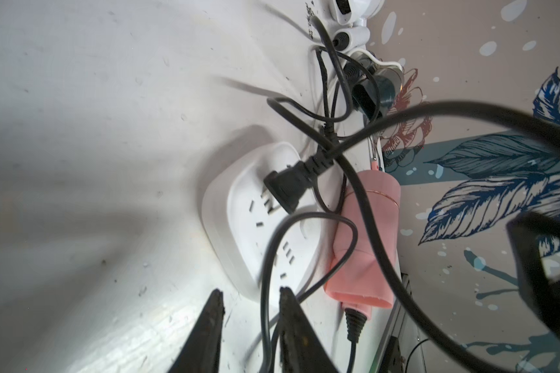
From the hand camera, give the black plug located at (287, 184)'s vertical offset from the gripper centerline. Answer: Should be 2.3 centimetres up.
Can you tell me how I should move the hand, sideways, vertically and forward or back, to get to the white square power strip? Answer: 0.5 centimetres to the left, 0.8 centimetres up and 4.7 centimetres forward, relative to the hand.
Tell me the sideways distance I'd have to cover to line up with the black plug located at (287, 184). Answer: Looks like 2.3 centimetres to the right.
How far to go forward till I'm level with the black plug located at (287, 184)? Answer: Roughly 5.4 centimetres.
